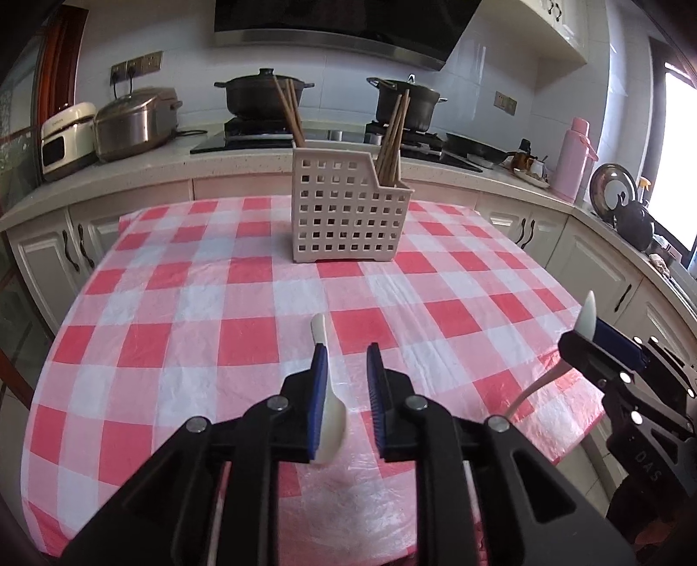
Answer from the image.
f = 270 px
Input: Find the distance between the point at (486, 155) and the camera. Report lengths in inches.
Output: That's 36.7 inches.
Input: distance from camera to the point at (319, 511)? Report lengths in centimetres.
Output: The depth is 12.9 centimetres.
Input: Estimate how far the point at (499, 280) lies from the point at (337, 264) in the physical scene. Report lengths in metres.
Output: Roughly 0.258 metres.
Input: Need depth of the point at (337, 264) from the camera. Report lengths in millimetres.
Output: Around 353 millimetres.
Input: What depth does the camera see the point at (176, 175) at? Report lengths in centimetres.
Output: Looks like 42.8 centimetres.
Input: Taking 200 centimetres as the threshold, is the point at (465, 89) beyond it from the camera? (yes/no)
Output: no
